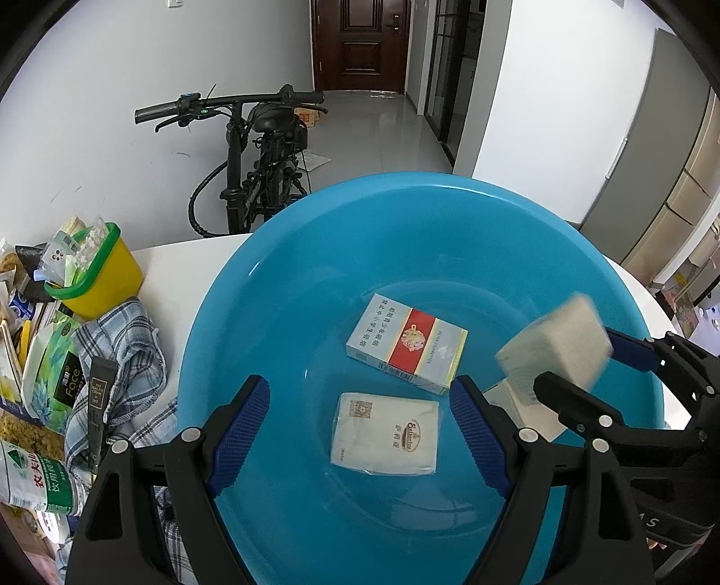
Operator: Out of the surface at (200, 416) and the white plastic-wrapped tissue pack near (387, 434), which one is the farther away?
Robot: white plastic-wrapped tissue pack near (387, 434)
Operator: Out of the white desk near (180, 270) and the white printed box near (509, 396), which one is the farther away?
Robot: white desk
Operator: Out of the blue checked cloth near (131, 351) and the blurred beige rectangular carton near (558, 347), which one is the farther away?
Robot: blue checked cloth
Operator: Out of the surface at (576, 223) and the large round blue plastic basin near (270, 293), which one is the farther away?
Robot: surface at (576, 223)
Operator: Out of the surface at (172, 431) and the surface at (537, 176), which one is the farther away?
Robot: surface at (537, 176)
